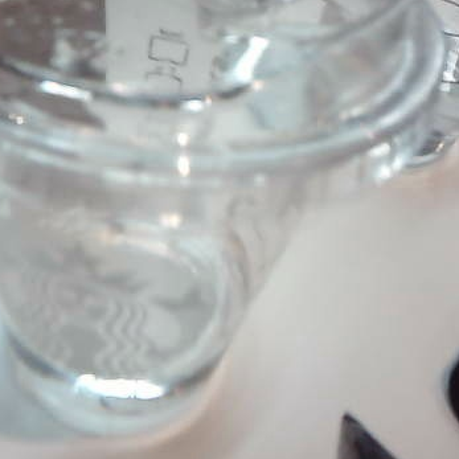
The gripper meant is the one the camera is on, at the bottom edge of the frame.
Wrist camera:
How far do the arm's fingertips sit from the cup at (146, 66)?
About 20.8 cm
